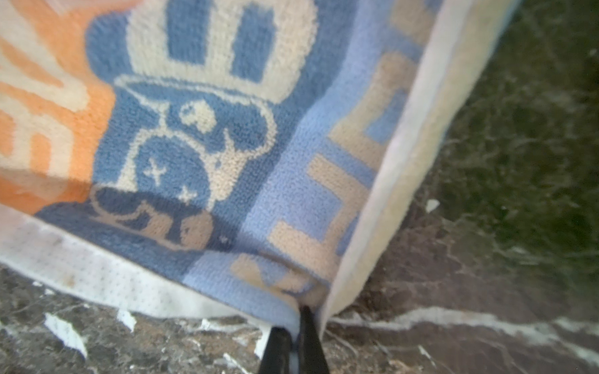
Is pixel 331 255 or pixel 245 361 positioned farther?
pixel 245 361

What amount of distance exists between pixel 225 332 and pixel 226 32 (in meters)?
0.115

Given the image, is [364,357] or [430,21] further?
[364,357]

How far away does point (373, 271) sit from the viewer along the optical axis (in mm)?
93

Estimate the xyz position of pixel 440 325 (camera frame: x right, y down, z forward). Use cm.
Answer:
(5.9, 5.4, 9.6)

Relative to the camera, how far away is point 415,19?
0.229 ft

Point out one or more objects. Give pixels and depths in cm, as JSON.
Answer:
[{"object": "towel", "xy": [214, 146], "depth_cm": 7.9}]

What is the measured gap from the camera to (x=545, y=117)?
0.078 meters

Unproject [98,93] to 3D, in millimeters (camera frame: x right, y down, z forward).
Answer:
(-69, -30, 76)

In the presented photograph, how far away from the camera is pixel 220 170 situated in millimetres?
81

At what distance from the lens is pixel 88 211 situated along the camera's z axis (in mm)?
85

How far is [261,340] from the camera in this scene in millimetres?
104

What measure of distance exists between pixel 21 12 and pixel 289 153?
0.095 metres

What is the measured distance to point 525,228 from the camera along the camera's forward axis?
0.086 m

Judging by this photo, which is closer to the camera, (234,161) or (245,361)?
(234,161)

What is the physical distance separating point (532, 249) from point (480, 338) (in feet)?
0.131

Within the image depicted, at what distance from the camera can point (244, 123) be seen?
7.6 cm

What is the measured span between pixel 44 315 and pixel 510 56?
225 millimetres
